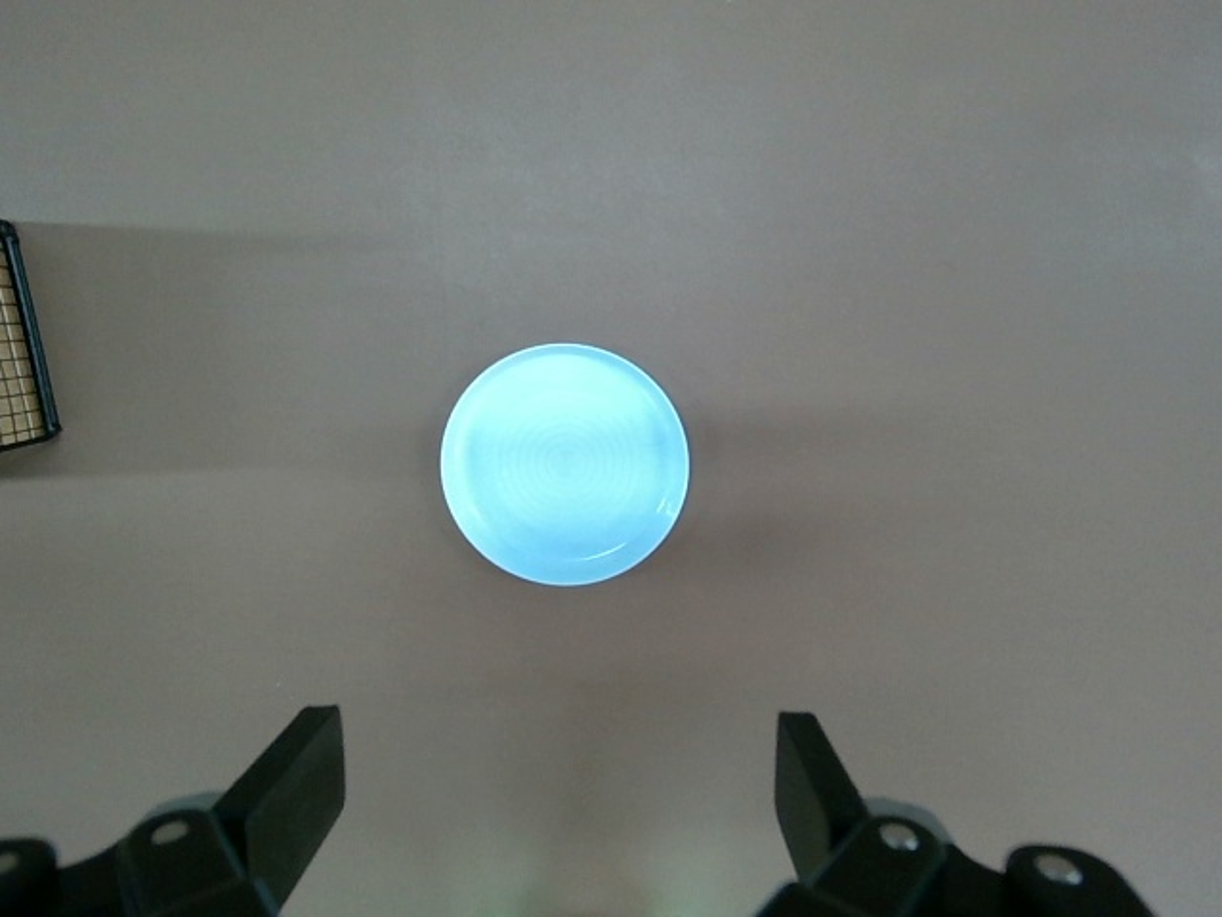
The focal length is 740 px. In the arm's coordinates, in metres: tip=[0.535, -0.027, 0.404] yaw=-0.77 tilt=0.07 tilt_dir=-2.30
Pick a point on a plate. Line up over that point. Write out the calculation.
Plate: pixel (566, 463)
Spot straight below the gripper: (594, 440)
Gap right in the picture ≈ -0.022 m
Gap up in the picture ≈ -0.017 m
Picture right, in the arm's axes = (cos(yaw), sin(yaw)) = (cos(-0.77), sin(-0.77)) = (0.718, -0.696)
Picture up, in the arm's axes = (-sin(yaw), cos(yaw)) = (0.696, 0.718)
Move = gap right × picture right + gap up × picture up = -0.022 × (0.718, -0.696) + (-0.017) × (0.696, 0.718) = (-0.028, 0.003) m
Target = tip + move = (0.535, -0.027) + (-0.028, 0.003) = (0.507, -0.024) m
Length of the move = √((-0.028)² + 0.003²) = 0.028 m
Already lined up (within 0.02 m)? 0.028 ≥ 0.02, so no
